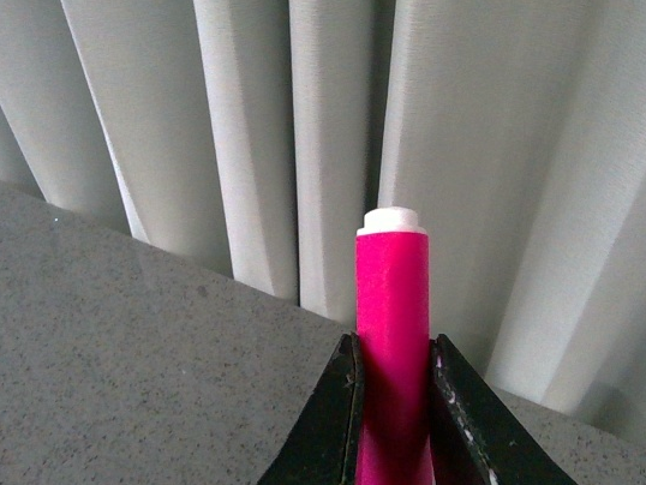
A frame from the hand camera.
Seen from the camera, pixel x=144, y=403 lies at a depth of 34cm.
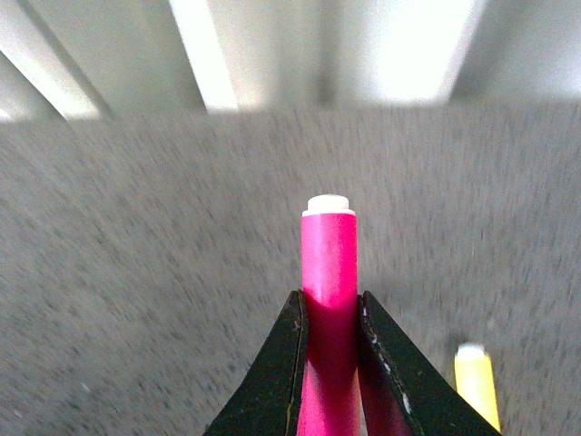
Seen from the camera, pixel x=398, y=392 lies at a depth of 6cm.
